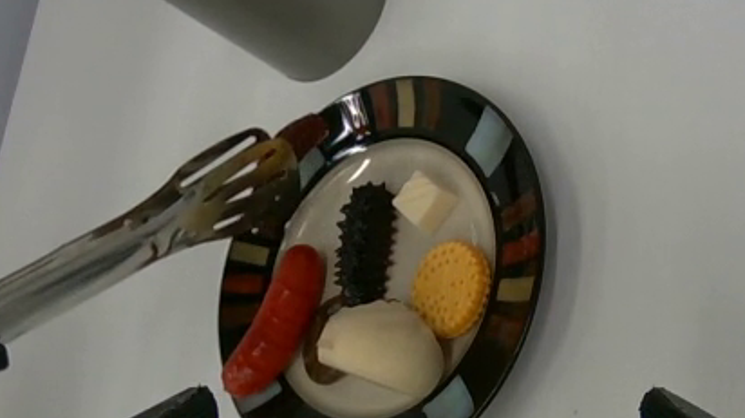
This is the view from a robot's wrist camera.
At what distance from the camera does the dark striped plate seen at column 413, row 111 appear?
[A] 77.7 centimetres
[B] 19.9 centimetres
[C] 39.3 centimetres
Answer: [C]
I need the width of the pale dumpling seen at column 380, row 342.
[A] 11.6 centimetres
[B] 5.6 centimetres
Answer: [B]
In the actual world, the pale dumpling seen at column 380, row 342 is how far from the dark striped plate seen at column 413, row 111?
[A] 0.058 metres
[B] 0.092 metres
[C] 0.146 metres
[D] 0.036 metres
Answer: [C]
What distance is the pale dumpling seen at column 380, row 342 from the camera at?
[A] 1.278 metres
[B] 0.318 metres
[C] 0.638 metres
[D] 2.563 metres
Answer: [B]
